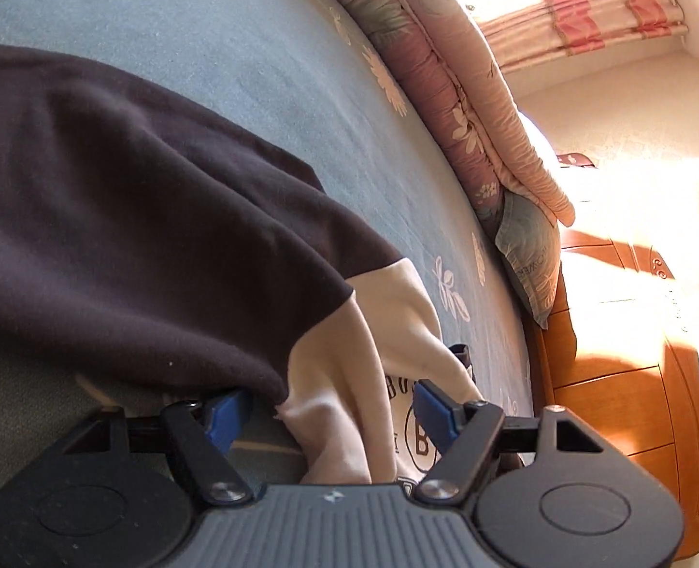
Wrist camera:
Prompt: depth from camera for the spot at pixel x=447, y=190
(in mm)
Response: About 670 millimetres

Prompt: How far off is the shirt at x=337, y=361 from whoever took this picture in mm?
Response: About 171 millimetres

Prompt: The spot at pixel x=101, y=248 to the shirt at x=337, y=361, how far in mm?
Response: About 117 millimetres

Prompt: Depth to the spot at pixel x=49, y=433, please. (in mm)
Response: About 73 millimetres

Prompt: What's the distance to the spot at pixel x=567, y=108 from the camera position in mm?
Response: About 1770 millimetres

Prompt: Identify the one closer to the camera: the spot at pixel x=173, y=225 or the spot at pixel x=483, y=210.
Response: The spot at pixel x=173, y=225

